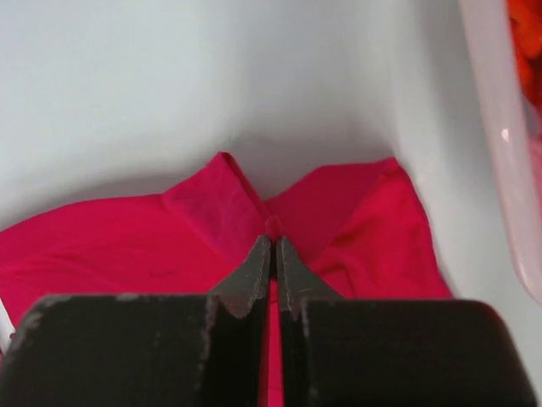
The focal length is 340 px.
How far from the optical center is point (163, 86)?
32.8 centimetres

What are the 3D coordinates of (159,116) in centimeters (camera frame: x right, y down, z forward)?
(-11.7, -9.1, 34.0)

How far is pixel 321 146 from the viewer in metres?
0.293

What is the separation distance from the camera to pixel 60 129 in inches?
15.43

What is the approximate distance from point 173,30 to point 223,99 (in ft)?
0.266

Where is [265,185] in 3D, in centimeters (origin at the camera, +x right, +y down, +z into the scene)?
(-0.4, -1.8, 31.9)

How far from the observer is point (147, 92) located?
0.336 metres

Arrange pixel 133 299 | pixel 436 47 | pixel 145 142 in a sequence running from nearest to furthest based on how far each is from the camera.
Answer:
1. pixel 133 299
2. pixel 436 47
3. pixel 145 142

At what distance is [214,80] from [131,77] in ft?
0.326

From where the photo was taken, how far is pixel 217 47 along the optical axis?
0.296 m

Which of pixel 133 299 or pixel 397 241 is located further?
pixel 397 241

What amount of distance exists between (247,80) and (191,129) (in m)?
0.079

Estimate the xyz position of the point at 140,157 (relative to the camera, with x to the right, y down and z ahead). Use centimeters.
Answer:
(-14.5, -5.2, 36.1)

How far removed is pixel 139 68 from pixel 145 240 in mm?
182

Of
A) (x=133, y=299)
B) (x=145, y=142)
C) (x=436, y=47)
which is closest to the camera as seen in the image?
(x=133, y=299)

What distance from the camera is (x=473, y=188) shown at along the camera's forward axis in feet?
0.855

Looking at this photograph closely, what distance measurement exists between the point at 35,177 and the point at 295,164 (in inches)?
14.52

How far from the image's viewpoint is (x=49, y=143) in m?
0.405

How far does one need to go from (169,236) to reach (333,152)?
0.188m

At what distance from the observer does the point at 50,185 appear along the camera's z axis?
42.6 cm

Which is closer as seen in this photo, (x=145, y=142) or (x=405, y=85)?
(x=405, y=85)

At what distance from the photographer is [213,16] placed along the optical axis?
286 millimetres

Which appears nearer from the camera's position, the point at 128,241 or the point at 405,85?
the point at 405,85
